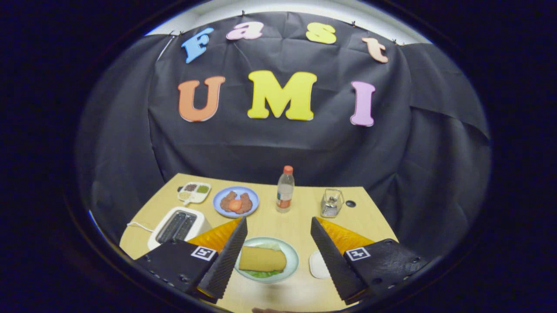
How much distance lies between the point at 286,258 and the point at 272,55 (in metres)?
1.024

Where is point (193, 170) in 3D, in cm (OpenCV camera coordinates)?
(-59.1, 8.8, 79.1)

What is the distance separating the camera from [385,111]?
25.51 inches

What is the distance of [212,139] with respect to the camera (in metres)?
0.738

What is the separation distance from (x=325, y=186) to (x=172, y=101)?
1199mm

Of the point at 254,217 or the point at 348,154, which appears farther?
the point at 348,154

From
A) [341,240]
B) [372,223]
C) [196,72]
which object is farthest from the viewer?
[196,72]

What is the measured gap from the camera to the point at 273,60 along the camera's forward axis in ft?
1.869

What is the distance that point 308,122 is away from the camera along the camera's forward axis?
730 millimetres

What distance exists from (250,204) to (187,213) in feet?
0.969

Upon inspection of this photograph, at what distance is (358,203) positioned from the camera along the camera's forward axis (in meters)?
0.582

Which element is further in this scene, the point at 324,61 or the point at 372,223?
the point at 324,61

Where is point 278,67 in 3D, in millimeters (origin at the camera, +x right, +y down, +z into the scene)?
(-23, -563, 591)

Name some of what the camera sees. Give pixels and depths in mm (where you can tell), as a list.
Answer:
- small white tray (318,265)
- desk (287,291)
- white divided dish (194,191): 561 mm
- pale green-rimmed plate (292,265)
- blue plate (222,211): 496 mm
- white toaster (178,226): 233 mm

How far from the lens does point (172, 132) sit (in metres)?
0.669

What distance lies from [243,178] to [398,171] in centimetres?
108.4

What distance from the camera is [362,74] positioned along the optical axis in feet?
1.865

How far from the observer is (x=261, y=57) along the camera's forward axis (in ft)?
1.834
